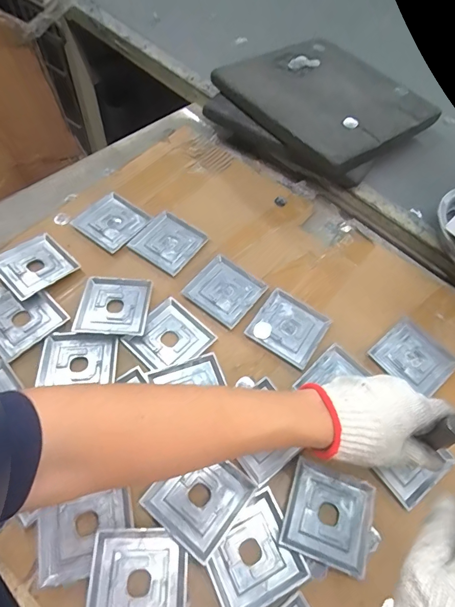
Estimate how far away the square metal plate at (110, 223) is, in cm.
61.6
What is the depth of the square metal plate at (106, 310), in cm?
53.4
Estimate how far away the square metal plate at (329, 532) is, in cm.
41.9
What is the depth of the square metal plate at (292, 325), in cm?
53.9
